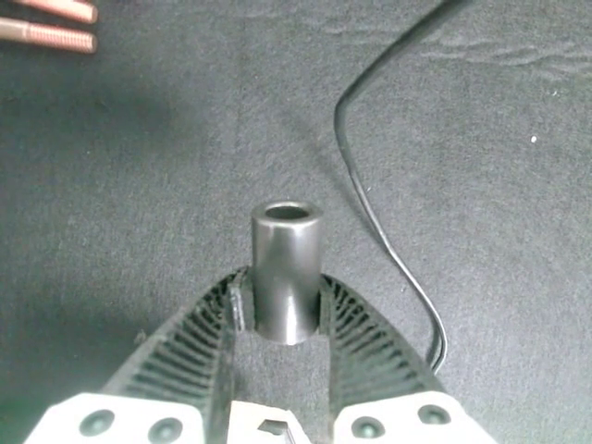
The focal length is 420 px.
Which would the camera see as farther away: the spot at pixel 397,191 or the spot at pixel 326,314?
The spot at pixel 397,191 is the farther one.
Is the spot at pixel 154,317 out past 40 cm from the camera? Write 1 for yes and 0 for no.
0
What's the depth of the spot at pixel 170,198 in this frame? Give it in centimetres.
22.0 cm, roughly.
